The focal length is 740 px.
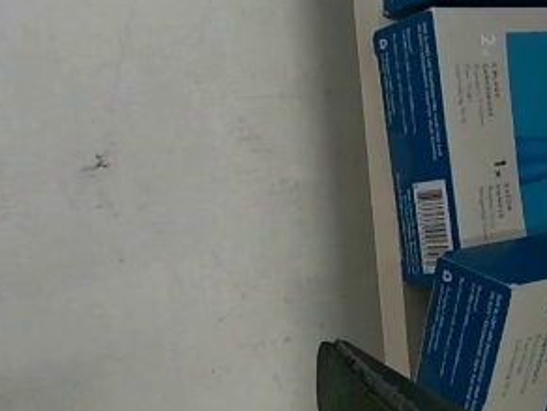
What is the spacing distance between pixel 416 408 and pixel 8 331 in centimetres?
23.3

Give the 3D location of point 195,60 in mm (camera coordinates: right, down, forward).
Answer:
(-38, -69, 362)

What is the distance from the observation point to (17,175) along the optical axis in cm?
30.7

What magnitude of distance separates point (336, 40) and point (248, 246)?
0.12 metres

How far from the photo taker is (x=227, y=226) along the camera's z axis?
36.4 cm

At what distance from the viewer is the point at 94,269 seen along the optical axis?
0.32 meters

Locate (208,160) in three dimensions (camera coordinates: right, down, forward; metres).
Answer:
(-0.032, -0.022, 0.361)

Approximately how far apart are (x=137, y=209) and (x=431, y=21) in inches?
5.73

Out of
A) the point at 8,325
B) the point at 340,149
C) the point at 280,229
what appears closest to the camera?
the point at 8,325

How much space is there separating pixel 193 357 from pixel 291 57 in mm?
162

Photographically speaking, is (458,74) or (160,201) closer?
(458,74)

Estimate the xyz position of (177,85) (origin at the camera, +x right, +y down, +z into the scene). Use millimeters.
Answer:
(-47, -57, 355)

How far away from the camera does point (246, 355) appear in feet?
1.19

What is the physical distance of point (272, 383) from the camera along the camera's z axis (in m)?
0.37

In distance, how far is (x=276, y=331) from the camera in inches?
14.72

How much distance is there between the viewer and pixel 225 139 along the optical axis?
0.37 meters

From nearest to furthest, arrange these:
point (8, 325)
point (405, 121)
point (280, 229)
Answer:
1. point (8, 325)
2. point (405, 121)
3. point (280, 229)

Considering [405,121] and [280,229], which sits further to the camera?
[280,229]

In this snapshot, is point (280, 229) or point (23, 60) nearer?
point (23, 60)

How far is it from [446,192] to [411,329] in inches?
2.49

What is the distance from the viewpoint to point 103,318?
0.32 meters

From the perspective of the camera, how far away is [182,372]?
34.2cm

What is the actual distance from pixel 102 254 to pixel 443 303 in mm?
145
